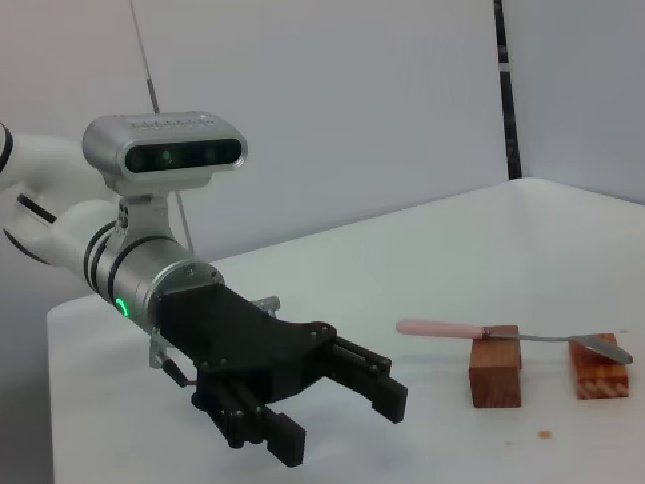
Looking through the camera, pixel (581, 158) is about 903 millimetres away.
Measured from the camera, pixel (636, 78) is 798 millimetres away.
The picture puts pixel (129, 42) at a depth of 837 millimetres.
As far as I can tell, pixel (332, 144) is 924 millimetres from the camera.
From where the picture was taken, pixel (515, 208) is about 900 millimetres away.
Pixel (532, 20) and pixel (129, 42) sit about 437 millimetres from each other.
